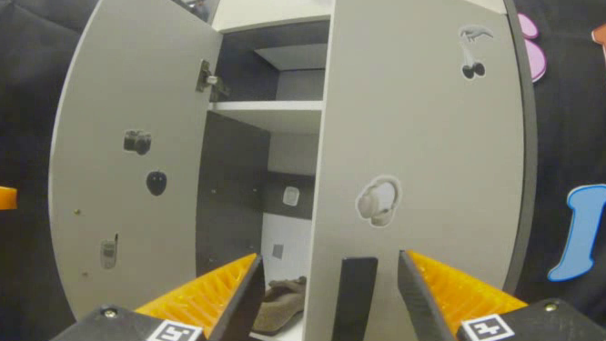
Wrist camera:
which of the point at (293, 7) and the point at (235, 78) does the camera see from farther away
Options: the point at (293, 7) | the point at (235, 78)
the point at (235, 78)
What's the distance to the point at (422, 166) from the camera position?
Options: 130 millimetres | 276 millimetres | 29 millimetres | 61 millimetres
276 millimetres
Can you tell if the point at (195, 202) is more than 700 millimetres away from the camera?
Options: Yes | No
No
So which is further, the point at (152, 112) or the point at (488, 275)?
Options: the point at (488, 275) | the point at (152, 112)
the point at (152, 112)
Roughly how far is the point at (488, 275) from the point at (293, 7) in the actual scene?
Options: 1010 millimetres | 542 millimetres | 1885 millimetres | 290 millimetres
542 millimetres
